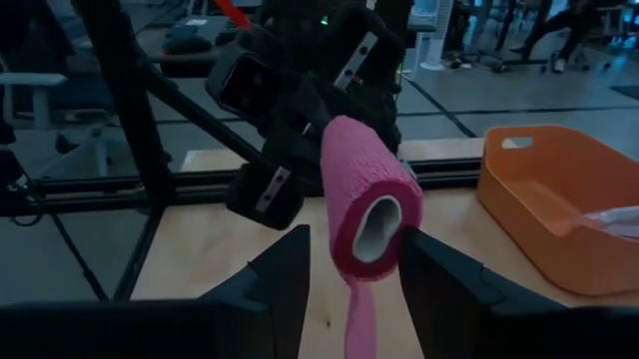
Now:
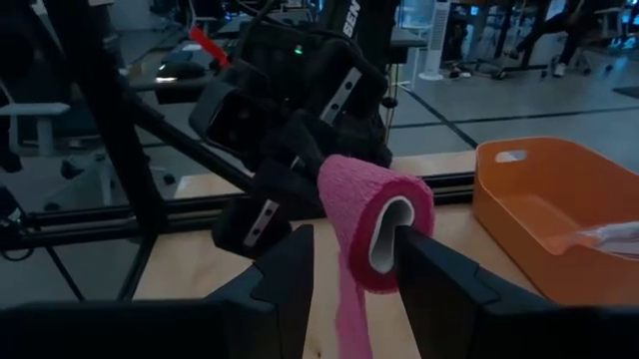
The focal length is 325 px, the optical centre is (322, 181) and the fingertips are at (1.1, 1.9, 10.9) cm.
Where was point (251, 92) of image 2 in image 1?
[263, 56]
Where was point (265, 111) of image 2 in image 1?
[277, 76]
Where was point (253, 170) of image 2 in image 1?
[264, 135]
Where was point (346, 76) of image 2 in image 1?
[362, 40]
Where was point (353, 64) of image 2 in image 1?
[370, 28]
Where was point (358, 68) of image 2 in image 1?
[375, 32]
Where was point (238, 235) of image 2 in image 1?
[249, 201]
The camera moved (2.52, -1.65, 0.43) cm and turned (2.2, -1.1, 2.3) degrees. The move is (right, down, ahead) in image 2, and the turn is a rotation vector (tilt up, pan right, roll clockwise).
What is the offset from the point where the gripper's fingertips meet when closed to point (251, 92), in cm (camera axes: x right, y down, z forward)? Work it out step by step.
In image 1: (263, 56)
Lens distortion: small
Without the rotation = (263, 56) rotated by (-2.2, 1.1, -2.3) degrees = (266, 73)
Shift in y = 73 - 92 = -19 px
Pixels from centre = 73 - 181 = -108 px
Depth = (focal length * move down - pixels from centre * move ahead) / shift = (325 * (-1.65) - (-108) * 0.43) / (-19) = (-536.25 - (-46.44)) / (-19) = -489.81 / (-19) = 25.8 cm
Right of the camera = (x - centre x) * depth / focal length = (251 - 322) * 25.8 / 325 = -5.6 cm
Down from the camera = (y - centre y) * depth / focal length = (92 - 181) * 25.8 / 325 = -7.1 cm
Offset = (right, down, depth) - fingertips = (-5.6, -7.1, 25.8) - (1.1, 1.9, 10.9) = (-6.7, -9.0, 14.9) cm
Between the fingers? no
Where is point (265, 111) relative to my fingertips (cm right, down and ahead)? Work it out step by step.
In image 1: (277, 76)
Lens distortion: small
Without the rotation = (277, 76) rotated by (-2.2, 1.1, -2.3) degrees = (280, 92)
Shift in y = 92 - 111 = -19 px
Pixels from centre = 92 - 181 = -89 px
Depth = (focal length * move down - pixels from centre * move ahead) / shift = (325 * (-1.65) - (-89) * 0.43) / (-19) = (-536.25 - (-38.27)) / (-19) = -497.98 / (-19) = 26.2 cm
Right of the camera = (x - centre x) * depth / focal length = (265 - 322) * 26.2 / 325 = -4.6 cm
Down from the camera = (y - centre y) * depth / focal length = (111 - 181) * 26.2 / 325 = -5.6 cm
Offset = (right, down, depth) - fingertips = (-4.6, -5.6, 26.2) - (1.1, 1.9, 10.9) = (-5.7, -7.5, 15.3) cm
Between the fingers? no
